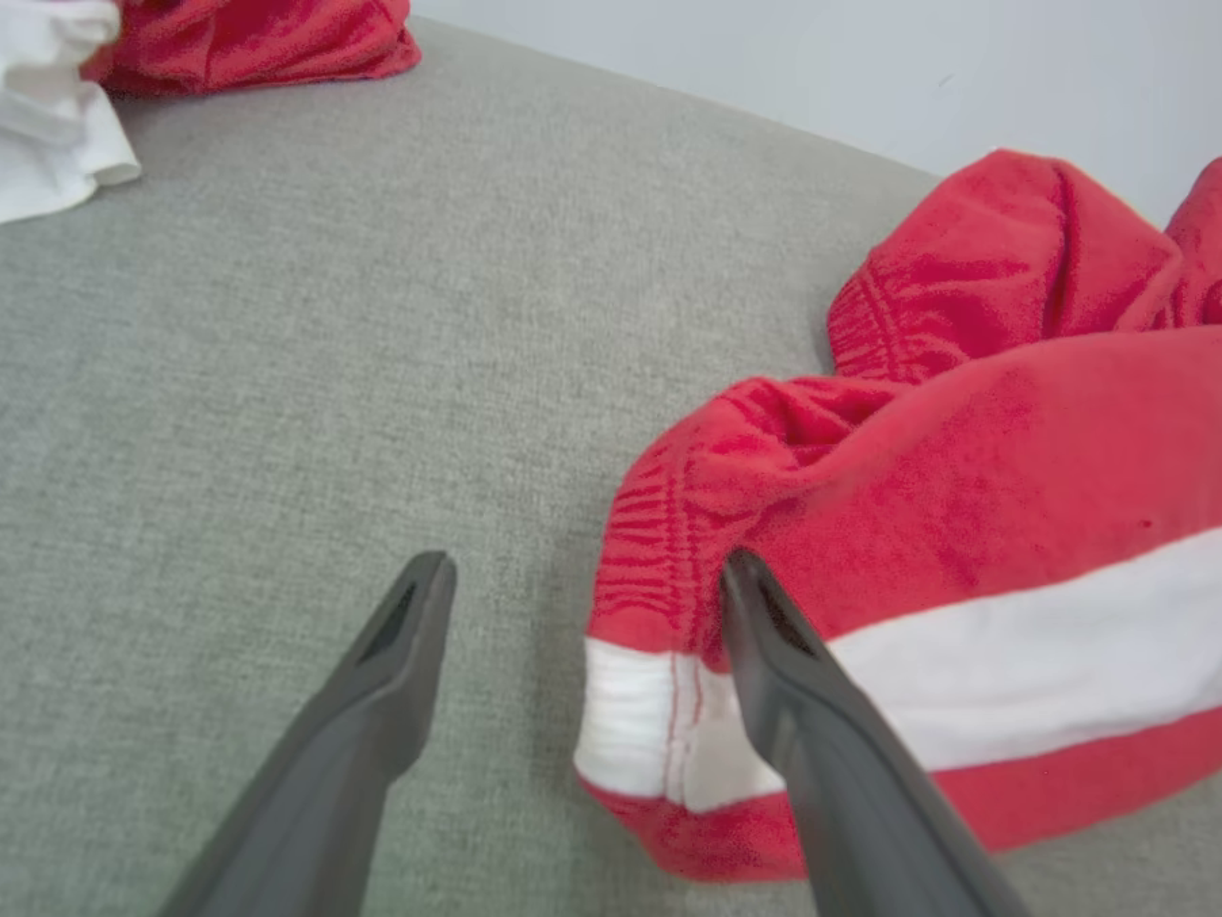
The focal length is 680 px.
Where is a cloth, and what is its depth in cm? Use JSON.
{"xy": [1096, 557], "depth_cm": 11.6}
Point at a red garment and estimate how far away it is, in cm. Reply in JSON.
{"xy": [199, 45], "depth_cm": 18.9}
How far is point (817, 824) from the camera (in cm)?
6.8
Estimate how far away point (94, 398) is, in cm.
12.7
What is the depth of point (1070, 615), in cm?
11.3
